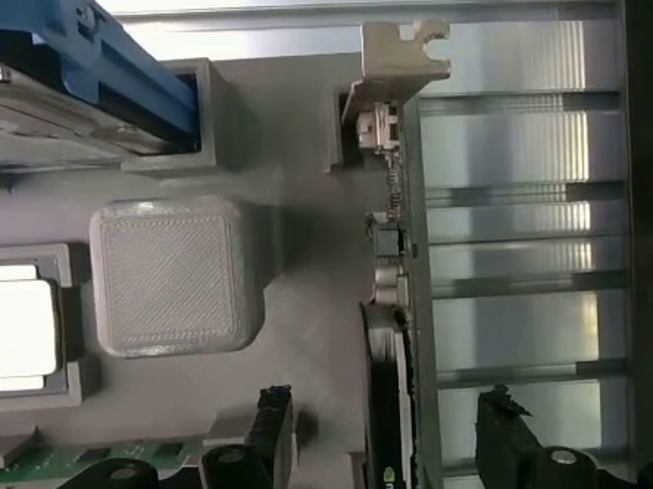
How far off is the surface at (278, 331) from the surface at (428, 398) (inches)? 2.8
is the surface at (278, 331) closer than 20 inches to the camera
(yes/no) yes
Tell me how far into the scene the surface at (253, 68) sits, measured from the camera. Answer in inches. 9.5
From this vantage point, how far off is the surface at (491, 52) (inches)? 9.6
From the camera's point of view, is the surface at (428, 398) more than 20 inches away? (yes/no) no
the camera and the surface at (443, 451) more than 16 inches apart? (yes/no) no
